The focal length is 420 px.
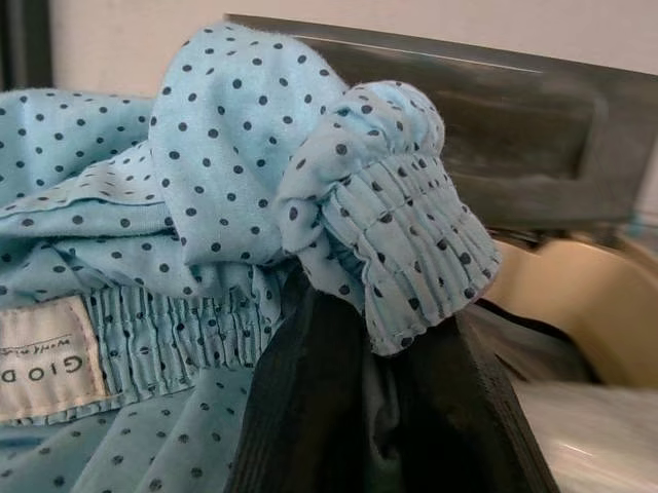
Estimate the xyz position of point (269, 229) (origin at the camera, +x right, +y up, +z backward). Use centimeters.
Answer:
(-1.2, 0.2, -8.2)

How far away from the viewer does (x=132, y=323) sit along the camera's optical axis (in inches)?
3.77

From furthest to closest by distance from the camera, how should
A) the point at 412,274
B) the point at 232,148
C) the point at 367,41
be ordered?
the point at 367,41 > the point at 232,148 > the point at 412,274

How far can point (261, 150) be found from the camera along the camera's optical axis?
0.281 feet

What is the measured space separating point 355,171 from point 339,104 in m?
0.013

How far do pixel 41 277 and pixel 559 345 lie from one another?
0.408 metres

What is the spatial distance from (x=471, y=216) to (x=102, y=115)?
0.327ft

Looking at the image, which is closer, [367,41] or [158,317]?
[158,317]

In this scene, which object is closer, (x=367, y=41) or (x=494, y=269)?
(x=494, y=269)

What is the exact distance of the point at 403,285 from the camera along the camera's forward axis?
6.2 cm

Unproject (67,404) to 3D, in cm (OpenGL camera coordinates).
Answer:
(-5.8, -3.7, -9.3)

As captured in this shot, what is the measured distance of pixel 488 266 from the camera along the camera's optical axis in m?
0.069

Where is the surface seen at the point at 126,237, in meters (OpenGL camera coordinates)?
(-0.046, 0.001, -0.095)

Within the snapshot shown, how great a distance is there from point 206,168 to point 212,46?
0.031 m

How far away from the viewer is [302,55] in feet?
0.287

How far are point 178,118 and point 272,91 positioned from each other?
2.1cm

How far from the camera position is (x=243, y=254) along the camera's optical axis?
8.5 centimetres

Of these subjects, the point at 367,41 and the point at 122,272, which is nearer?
the point at 122,272

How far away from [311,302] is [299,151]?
0.080 feet

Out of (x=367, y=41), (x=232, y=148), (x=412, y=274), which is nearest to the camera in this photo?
(x=412, y=274)

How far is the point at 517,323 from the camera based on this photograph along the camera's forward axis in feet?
1.348

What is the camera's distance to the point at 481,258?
0.226 ft

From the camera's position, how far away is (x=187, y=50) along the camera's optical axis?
0.096 metres
